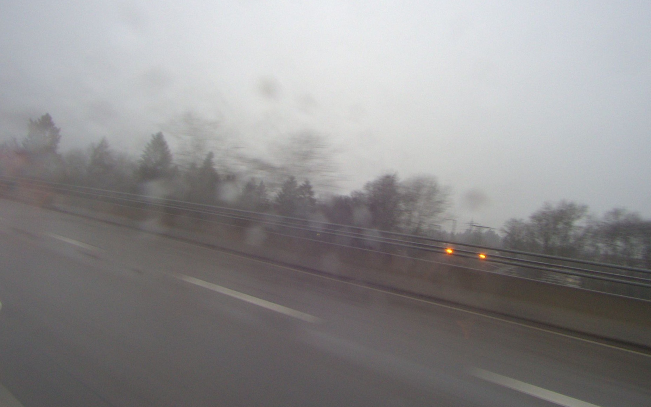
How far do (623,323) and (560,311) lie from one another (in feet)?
3.16

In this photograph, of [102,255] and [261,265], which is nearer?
[102,255]

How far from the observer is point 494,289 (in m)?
7.39

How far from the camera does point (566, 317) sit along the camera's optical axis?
6.64 m

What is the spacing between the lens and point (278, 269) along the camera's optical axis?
9.40m

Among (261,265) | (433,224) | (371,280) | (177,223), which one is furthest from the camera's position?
(433,224)

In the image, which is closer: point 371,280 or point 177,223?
point 371,280

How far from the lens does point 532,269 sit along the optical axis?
709 centimetres

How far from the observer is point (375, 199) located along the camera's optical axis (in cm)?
5193

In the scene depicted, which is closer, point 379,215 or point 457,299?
point 457,299

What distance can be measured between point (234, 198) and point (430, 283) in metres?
17.3

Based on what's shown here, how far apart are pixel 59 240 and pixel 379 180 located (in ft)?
184

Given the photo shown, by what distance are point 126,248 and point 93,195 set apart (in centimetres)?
1377

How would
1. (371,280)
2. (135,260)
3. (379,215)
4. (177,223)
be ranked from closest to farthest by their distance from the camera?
(135,260), (371,280), (177,223), (379,215)

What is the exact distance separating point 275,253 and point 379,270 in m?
3.36

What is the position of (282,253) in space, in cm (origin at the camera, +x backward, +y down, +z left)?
(-1033, 143, 129)

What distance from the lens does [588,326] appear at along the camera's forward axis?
639cm

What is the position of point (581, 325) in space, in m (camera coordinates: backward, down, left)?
(-6.45, 2.20, -4.83)

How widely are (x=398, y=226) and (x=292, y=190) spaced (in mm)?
37739

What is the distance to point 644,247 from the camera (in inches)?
1845

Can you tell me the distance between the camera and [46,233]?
9609mm

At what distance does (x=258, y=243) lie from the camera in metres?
10.9

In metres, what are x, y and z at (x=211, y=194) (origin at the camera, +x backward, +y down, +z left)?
(-24.11, -0.62, 7.89)
